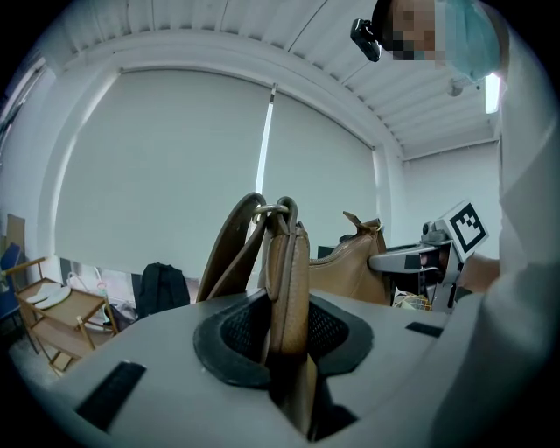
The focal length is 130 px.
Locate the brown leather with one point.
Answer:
(286, 271)

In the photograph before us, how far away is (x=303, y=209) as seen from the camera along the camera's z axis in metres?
1.15

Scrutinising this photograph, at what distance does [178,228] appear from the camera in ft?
2.45

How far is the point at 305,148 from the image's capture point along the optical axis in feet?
3.94

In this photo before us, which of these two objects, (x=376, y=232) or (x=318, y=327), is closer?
(x=318, y=327)

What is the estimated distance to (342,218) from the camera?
1.40 meters

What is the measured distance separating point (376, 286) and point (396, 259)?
0.05 metres

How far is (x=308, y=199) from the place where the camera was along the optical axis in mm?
1183

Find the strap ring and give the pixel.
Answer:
(278, 210)

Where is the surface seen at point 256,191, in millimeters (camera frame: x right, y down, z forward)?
(-188, -244, 993)

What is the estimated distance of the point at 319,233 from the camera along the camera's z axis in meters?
1.23

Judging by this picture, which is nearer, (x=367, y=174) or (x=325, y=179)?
(x=325, y=179)

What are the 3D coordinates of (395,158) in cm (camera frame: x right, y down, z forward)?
(227.2, -127.8, 199.0)

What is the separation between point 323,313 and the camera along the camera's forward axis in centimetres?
6.7

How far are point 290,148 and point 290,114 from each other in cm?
43.7

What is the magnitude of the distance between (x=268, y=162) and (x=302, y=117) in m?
0.75

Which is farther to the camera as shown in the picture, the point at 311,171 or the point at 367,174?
the point at 367,174

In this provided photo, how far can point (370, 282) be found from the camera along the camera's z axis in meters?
0.16

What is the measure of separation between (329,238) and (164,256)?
1397 millimetres
